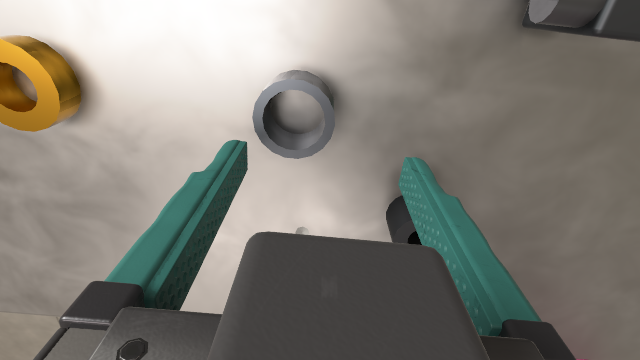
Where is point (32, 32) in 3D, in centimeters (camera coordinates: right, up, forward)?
(-16.4, 8.4, 18.2)

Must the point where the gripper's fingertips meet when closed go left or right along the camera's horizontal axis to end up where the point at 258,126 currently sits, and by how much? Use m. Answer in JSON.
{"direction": "left", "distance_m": 0.037}

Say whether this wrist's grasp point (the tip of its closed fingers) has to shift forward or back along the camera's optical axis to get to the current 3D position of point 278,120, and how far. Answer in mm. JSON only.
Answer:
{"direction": "forward", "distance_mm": 36}

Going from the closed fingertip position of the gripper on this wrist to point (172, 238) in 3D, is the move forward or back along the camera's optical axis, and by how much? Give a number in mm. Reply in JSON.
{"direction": "back", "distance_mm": 76}

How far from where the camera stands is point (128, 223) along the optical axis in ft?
0.809

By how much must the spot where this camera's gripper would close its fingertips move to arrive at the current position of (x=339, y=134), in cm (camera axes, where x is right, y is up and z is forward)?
(1.0, 2.1, 3.9)

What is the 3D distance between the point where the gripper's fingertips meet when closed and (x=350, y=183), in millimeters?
61

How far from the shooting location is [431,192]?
0.438 feet

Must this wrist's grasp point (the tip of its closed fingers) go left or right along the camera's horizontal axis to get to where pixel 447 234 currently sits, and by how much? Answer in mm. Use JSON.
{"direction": "right", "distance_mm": 41}

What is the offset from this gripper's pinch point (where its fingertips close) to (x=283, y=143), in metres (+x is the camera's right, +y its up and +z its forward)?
(-0.024, 0.013, 0.021)

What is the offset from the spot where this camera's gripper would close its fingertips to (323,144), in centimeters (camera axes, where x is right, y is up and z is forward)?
(-0.1, 1.2, 1.5)

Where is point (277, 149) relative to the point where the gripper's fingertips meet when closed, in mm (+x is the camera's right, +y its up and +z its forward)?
(-27, 9, 17)

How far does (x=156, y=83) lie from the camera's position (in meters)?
0.194

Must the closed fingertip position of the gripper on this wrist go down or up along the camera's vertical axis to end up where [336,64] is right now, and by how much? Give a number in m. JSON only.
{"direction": "up", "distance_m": 0.059}

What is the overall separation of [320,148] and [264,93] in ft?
0.142

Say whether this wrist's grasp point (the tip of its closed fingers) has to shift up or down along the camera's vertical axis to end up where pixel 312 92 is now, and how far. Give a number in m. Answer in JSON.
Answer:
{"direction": "up", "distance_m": 0.038}

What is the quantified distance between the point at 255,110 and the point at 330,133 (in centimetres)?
4.3

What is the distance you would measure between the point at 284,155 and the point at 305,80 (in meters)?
0.045

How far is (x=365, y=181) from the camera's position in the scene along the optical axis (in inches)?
8.83

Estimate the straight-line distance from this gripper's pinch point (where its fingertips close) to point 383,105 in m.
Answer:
0.060
